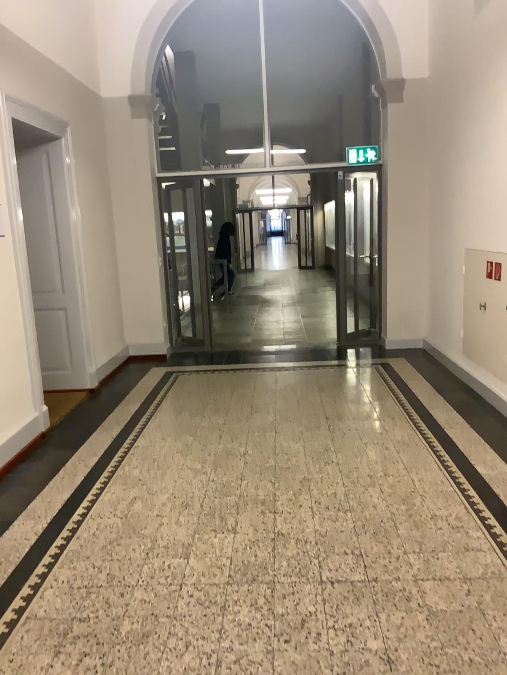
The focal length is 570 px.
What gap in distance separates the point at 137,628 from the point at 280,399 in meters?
2.86

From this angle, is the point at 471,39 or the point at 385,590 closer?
the point at 385,590

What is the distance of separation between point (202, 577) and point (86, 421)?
94.6 inches

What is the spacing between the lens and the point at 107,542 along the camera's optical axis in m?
2.87

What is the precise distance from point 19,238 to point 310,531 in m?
2.87

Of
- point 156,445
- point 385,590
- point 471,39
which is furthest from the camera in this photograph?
point 471,39

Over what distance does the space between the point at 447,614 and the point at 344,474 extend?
1.30m

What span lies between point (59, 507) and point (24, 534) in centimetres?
29

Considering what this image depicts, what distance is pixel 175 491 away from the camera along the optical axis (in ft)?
11.1

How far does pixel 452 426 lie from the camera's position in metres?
4.18

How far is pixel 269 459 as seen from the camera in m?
3.77

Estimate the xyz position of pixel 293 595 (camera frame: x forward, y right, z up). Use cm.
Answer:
(238, 17, -107)

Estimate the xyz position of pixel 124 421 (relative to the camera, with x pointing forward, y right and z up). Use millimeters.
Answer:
(4589, -1033, -668)

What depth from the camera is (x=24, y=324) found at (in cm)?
413

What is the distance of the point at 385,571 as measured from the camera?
251 cm

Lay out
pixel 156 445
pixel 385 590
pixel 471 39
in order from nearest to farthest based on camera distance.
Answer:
pixel 385 590 → pixel 156 445 → pixel 471 39

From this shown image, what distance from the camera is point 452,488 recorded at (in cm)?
325

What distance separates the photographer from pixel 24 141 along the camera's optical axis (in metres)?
4.79

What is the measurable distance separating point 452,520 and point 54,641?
191 centimetres

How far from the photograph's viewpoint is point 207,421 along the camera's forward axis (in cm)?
450

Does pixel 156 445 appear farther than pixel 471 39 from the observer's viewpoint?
No

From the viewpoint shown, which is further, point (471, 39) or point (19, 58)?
point (471, 39)

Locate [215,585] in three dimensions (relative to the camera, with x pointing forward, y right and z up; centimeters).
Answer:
(248, -16, -106)
